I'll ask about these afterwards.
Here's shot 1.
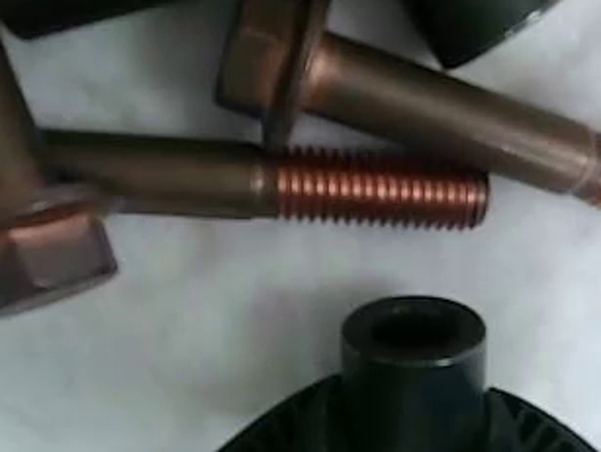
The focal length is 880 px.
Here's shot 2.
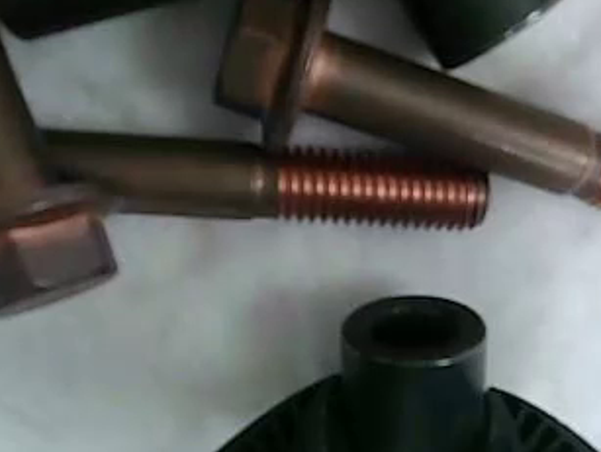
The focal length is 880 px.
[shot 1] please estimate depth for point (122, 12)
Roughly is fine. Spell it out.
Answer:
one hundred one millimetres
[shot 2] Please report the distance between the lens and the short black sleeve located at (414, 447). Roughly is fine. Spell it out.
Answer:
one hundred six millimetres
